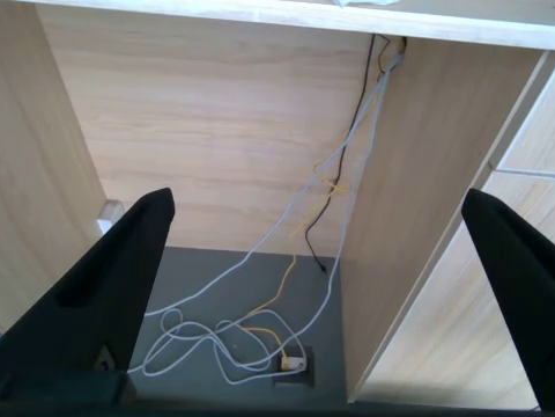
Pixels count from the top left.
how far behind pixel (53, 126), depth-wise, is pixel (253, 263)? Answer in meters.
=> Around 0.360 meters
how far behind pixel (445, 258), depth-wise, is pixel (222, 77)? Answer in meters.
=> Around 0.356 meters
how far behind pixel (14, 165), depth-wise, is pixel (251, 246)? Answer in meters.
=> Around 0.491 meters
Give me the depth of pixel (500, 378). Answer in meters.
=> Around 0.768 meters
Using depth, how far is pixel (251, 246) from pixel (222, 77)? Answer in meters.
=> Around 0.570 meters
